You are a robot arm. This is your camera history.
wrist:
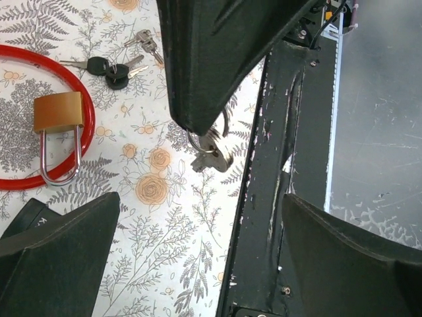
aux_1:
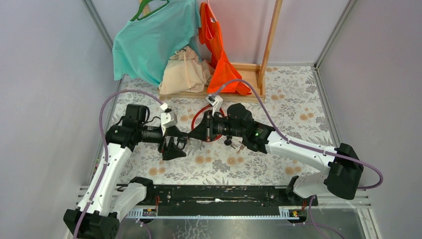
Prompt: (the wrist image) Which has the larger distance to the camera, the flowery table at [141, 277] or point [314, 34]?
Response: Point [314, 34] sits farther back.

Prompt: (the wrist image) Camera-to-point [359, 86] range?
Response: The camera is 0.49 meters from point [359, 86].

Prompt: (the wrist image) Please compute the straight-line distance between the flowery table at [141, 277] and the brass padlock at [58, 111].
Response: About 0.22 meters apart.

